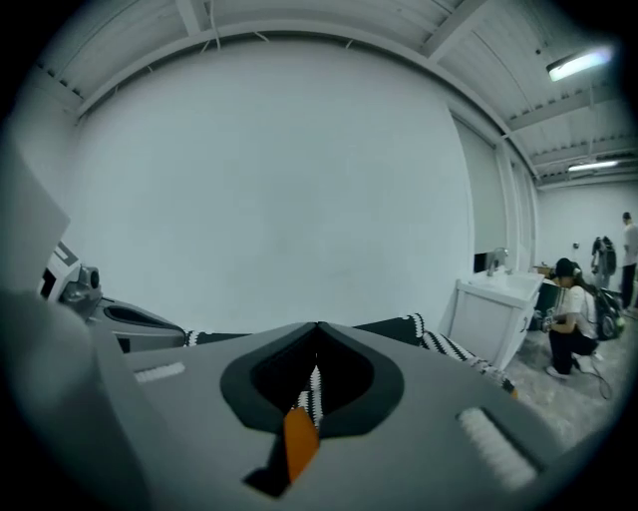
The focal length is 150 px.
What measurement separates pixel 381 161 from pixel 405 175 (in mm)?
163

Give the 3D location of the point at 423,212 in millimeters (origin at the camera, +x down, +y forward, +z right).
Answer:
(-230, 753, 606)

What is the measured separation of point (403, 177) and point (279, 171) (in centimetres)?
65.9

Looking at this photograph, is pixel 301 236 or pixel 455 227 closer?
pixel 301 236

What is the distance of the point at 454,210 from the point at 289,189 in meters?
1.055

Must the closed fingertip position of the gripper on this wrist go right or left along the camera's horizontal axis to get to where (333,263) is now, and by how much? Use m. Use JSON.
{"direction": "right", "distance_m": 0.078}

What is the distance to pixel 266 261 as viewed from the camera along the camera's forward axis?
2.135ft

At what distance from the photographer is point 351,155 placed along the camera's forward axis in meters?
0.676

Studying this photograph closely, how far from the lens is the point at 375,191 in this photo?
70.5 cm

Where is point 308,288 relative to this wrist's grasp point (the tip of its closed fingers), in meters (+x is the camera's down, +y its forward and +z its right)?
(0.119, 0.577, -0.038)

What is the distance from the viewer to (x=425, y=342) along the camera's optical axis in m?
0.648

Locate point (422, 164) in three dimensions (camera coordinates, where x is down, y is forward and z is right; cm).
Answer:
(-54.0, 74.2, 64.0)

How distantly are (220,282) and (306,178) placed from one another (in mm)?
630

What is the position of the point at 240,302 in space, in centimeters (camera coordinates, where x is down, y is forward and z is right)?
(24.0, 64.2, -36.4)

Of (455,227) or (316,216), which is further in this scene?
(455,227)

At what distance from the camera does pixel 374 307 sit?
73.4 centimetres

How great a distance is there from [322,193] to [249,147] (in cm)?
42.2

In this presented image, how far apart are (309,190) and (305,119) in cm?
40.4

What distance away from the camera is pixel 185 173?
556 mm

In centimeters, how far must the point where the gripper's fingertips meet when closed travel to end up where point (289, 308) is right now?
62.1

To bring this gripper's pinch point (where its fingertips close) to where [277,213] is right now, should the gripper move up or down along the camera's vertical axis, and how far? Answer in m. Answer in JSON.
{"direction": "up", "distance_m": 0.225}

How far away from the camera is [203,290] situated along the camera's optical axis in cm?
61.4

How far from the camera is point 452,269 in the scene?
809 mm

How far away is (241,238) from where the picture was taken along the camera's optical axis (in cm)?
62.7
